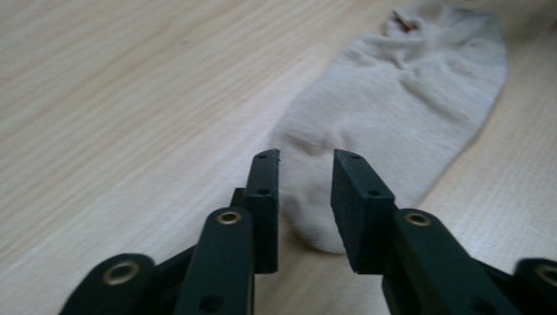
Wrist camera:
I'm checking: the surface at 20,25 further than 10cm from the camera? yes
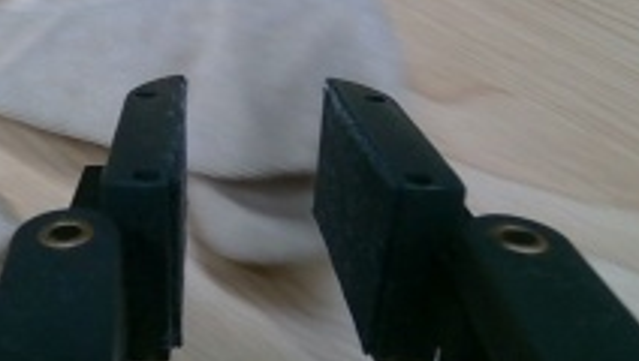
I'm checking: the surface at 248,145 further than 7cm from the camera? yes
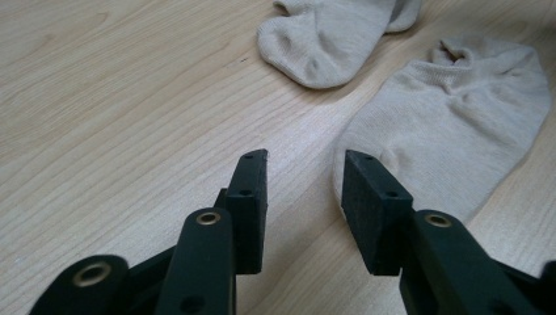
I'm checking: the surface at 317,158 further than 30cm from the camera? no
